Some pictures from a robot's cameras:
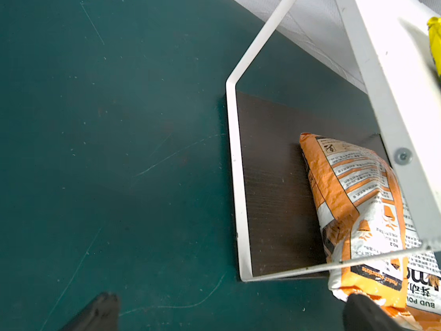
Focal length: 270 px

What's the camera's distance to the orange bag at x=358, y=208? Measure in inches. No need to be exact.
About 10 in

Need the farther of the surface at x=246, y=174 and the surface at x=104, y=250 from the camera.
The surface at x=246, y=174

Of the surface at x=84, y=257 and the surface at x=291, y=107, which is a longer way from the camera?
The surface at x=291, y=107

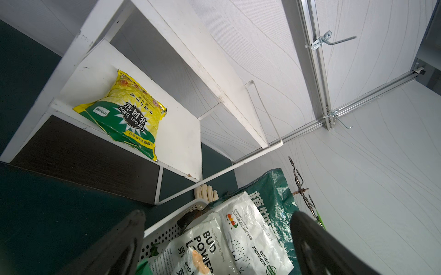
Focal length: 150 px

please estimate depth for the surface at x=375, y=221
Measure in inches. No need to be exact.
About 23 in

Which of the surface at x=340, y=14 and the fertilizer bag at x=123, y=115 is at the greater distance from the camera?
The surface at x=340, y=14

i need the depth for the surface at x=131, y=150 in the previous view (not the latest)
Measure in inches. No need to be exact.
About 10 in

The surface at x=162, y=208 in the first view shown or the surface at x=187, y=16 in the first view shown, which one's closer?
The surface at x=162, y=208 in the first view shown

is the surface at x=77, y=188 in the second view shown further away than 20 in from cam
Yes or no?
No

